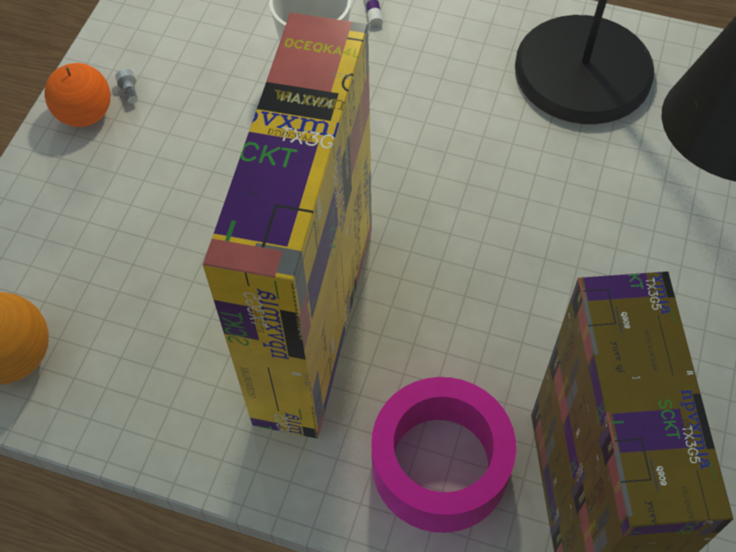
Prompt: Which has more distance from the camera: the box at pixel [626, 425] or the bolt at pixel [127, 83]?
Response: bolt

Prompt: If I'm looking through this camera, how far away is point [541, 477]? In inches, please. Number only.
Response: 30.7

Prompt: Could you figure out which of point [729, 520] and point [449, 385] is farther away?
Response: point [449, 385]

